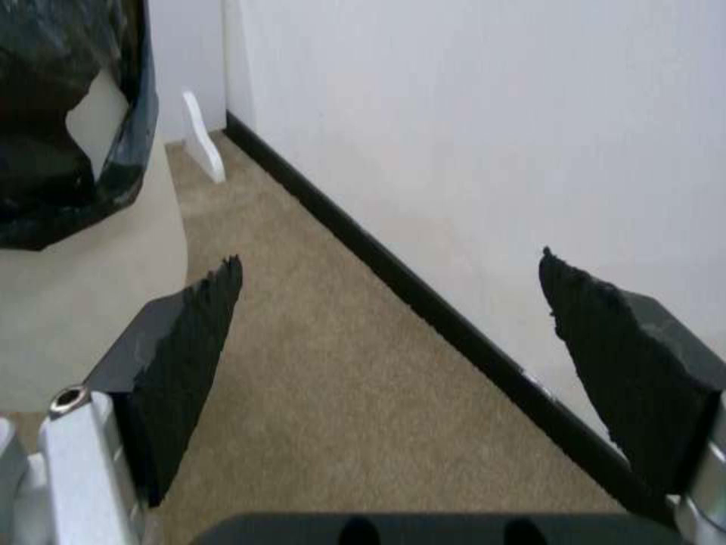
**pixel column 705, row 170 further from lens than pixel column 450, row 98**
Nope.

**pixel column 244, row 211 further from lens than pixel column 514, row 110**
Yep.

**pixel column 172, row 509 further from lens than pixel column 299, row 169**
Nope.

**Distance of pixel column 361, row 122 from the lens (cm)?**
69.3

**How long would a straight line from pixel column 450, row 98 to pixel column 705, row 170 be (cm)?**
31.6

**What's the straight distance from pixel column 244, row 211 over to pixel column 299, row 169 (cm)?**
15.0

**Let me check the distance from pixel column 172, row 509 to pixel column 361, row 122. Use cm.**
54.2

